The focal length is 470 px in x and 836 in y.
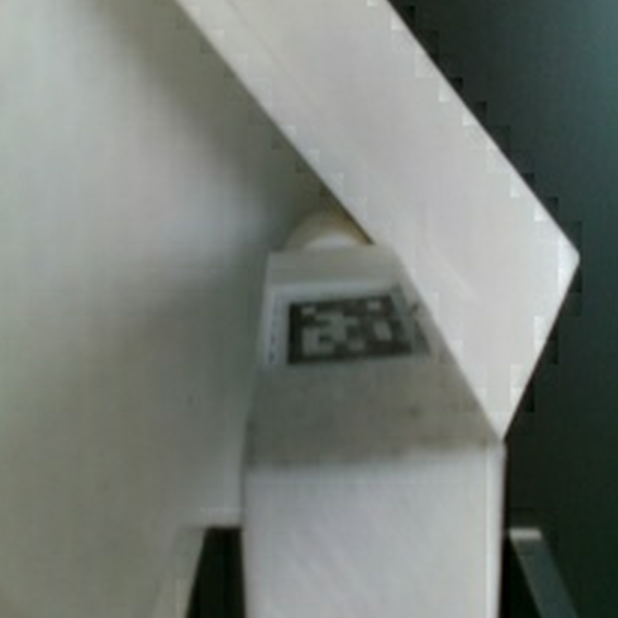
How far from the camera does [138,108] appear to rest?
0.134 metres

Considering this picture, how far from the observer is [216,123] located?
135 mm

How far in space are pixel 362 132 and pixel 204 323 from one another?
0.061 metres

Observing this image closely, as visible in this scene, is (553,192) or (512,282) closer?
(512,282)

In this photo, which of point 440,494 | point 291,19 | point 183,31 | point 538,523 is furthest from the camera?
point 538,523

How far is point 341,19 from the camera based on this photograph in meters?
0.107

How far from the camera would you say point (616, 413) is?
0.500 ft

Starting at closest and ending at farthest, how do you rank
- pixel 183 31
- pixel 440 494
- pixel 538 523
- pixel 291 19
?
pixel 440 494 → pixel 291 19 → pixel 183 31 → pixel 538 523

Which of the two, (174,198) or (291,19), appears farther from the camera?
(174,198)

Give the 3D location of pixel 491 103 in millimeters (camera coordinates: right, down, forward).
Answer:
(54, -34, 138)

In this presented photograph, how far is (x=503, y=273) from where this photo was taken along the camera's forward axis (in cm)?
11.6

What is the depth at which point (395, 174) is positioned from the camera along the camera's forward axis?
0.112 meters

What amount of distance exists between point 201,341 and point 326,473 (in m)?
0.088

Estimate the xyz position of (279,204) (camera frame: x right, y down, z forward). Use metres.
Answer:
(-0.009, -0.017, 0.139)

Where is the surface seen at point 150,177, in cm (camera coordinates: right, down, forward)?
(-4.5, -2.1, 13.7)

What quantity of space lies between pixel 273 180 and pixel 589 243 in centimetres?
9.8

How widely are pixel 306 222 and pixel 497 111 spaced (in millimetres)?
60

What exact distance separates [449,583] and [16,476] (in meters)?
0.139

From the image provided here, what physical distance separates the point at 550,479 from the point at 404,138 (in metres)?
0.092

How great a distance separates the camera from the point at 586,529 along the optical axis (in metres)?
0.158

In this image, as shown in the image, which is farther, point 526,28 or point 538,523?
point 538,523

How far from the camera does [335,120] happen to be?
4.33 inches

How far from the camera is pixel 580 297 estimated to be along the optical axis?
147 millimetres
